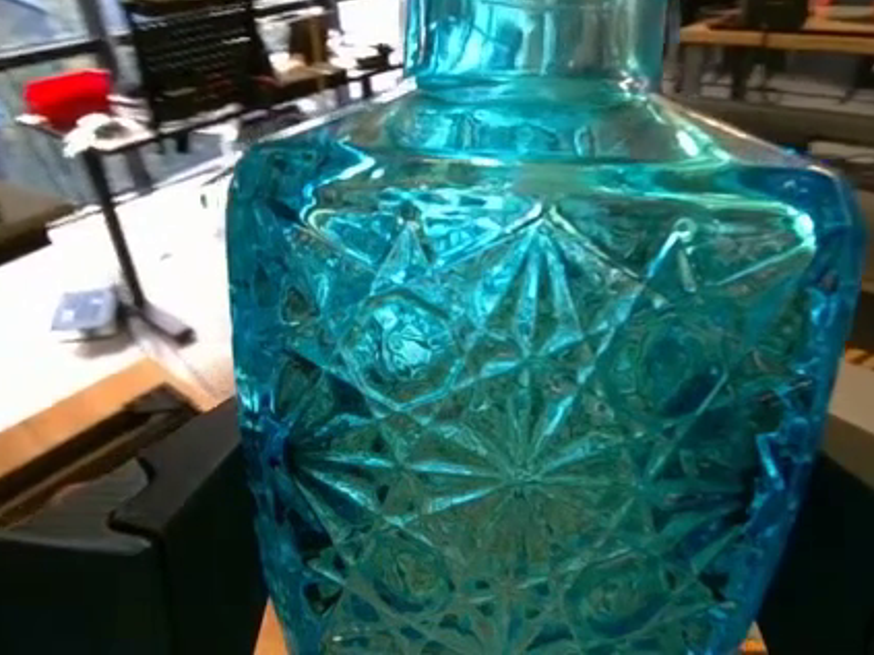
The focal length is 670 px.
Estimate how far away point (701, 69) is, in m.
2.984
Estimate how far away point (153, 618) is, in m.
0.063
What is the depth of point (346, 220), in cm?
7.0
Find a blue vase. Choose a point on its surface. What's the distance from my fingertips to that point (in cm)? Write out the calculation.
Where the fingertips would meet: at (496, 399), depth: about 10.9 cm
Blue vase: at (546, 269), depth: about 6.8 cm
Ahead = object depth - fingertip depth = 6.8 - 10.9 = -4.1 cm
Right of the fingertips: about 0.1 cm
Down from the fingertips: about -2.0 cm
Distance = sqrt(ahead^2 + right^2 + down^2) = sqrt((-4.1)^2 + 0.1^2 + (-2.0)^2) = 4.6 cm
